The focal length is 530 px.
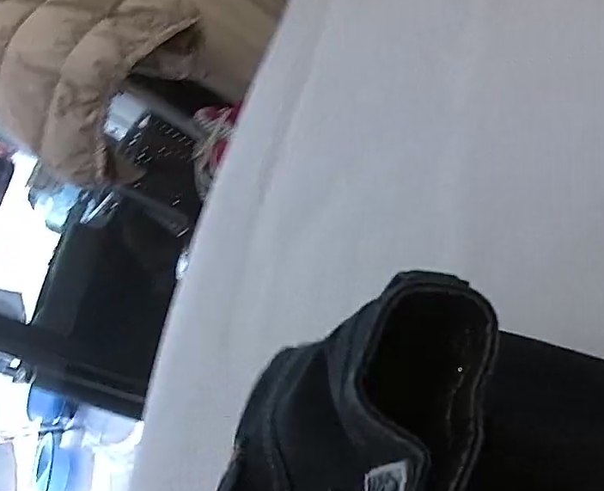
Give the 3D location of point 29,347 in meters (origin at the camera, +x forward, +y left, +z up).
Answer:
(1.198, 0.702, -0.219)

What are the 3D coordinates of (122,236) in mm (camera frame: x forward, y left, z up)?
(1704, 603, 52)

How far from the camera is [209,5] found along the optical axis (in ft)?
4.980

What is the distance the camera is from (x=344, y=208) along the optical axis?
1.234 feet

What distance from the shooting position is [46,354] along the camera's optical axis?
4.022ft

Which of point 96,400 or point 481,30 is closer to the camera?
point 481,30

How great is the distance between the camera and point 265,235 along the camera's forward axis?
1.477 feet

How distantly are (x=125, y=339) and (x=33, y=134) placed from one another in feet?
2.311

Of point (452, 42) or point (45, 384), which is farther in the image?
point (45, 384)

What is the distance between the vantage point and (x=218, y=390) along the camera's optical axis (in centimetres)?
40.6

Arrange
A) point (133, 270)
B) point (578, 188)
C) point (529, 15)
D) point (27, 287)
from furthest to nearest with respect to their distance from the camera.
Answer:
point (27, 287) > point (133, 270) > point (529, 15) > point (578, 188)

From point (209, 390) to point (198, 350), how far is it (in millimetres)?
49

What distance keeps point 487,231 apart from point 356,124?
18.8cm

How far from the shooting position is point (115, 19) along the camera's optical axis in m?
1.164

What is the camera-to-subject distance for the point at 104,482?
2.125 metres

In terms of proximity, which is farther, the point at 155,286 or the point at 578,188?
the point at 155,286

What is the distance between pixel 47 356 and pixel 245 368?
1054 mm

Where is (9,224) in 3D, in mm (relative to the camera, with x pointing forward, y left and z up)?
(2474, 1543, 187)

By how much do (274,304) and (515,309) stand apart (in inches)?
7.67

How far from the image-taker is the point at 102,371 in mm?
1339

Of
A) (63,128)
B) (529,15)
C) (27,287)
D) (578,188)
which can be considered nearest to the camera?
(578,188)

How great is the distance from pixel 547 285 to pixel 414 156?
14.5 centimetres

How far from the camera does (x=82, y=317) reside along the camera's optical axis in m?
1.420
